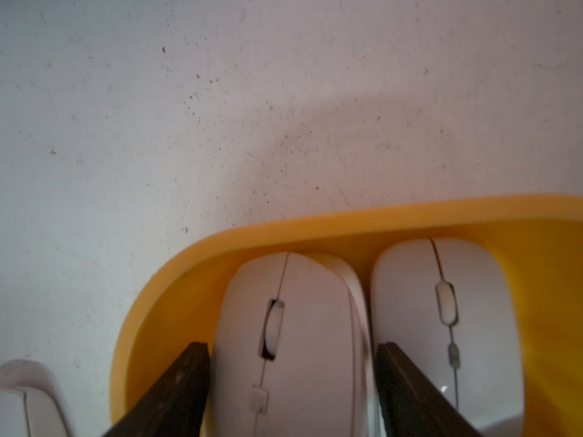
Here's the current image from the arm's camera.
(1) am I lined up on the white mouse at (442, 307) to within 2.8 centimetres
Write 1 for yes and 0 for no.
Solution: 0
